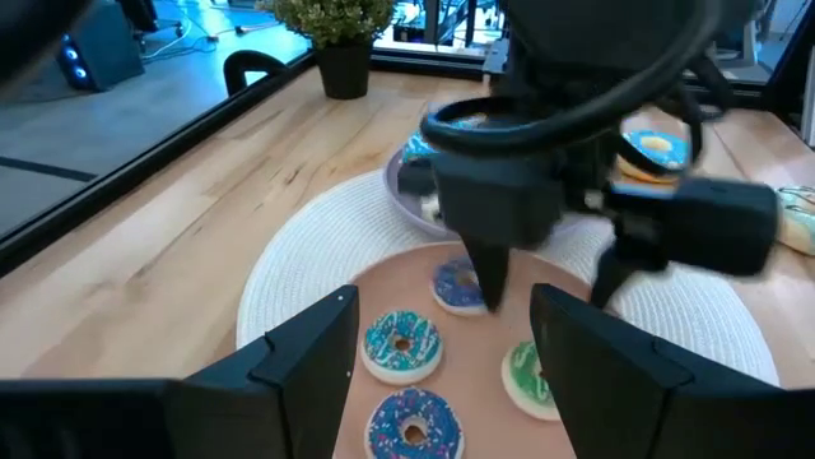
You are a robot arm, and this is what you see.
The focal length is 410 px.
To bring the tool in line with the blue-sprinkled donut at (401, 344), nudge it left.
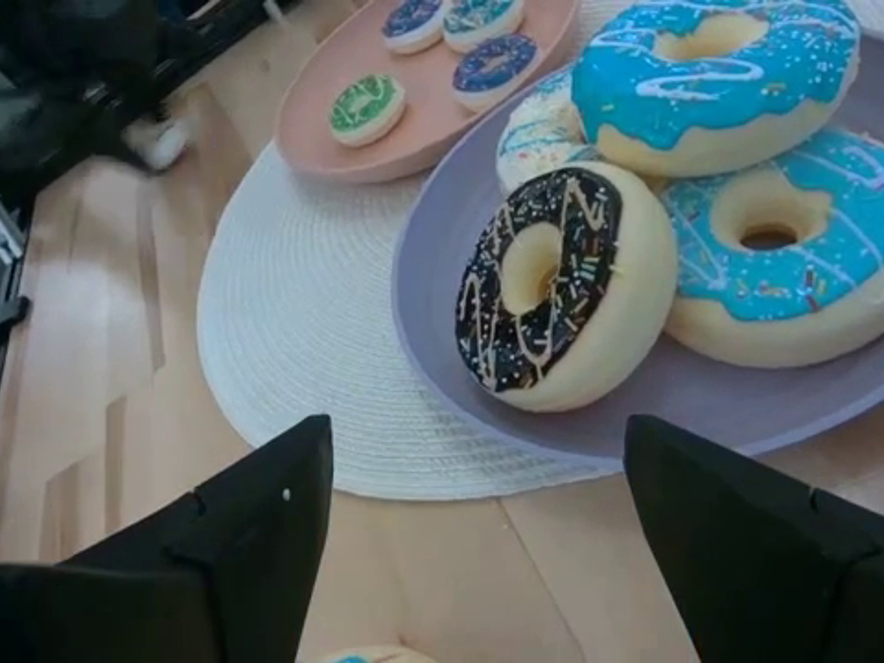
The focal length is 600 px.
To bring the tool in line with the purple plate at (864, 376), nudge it right.
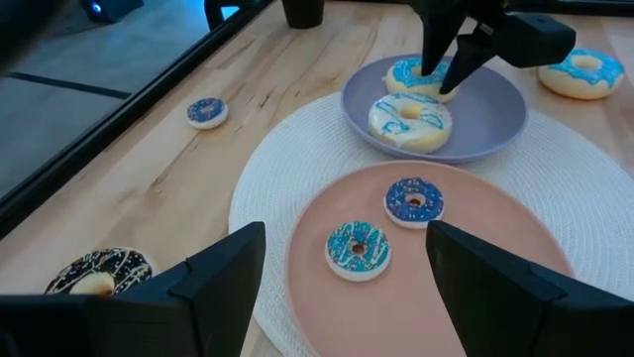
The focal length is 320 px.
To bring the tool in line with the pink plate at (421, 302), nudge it right.
